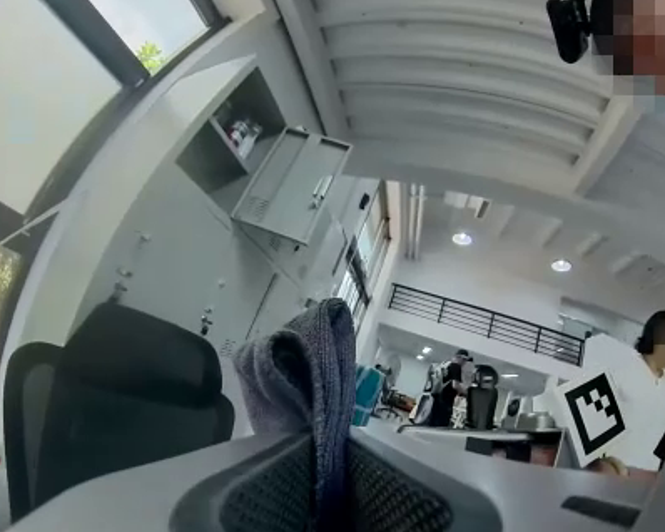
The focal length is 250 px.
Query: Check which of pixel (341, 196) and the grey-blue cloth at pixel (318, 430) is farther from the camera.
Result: It's pixel (341, 196).
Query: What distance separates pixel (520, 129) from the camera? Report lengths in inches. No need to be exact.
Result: 60in from the camera.
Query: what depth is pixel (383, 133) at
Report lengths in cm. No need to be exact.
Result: Pixel (383, 133) sits about 211cm away.
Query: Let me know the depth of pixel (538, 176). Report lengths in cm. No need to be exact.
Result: 160cm.
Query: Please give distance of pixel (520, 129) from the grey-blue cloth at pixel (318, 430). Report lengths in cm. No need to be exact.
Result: Somewhere around 225cm.
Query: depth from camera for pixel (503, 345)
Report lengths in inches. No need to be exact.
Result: 253in, roughly.
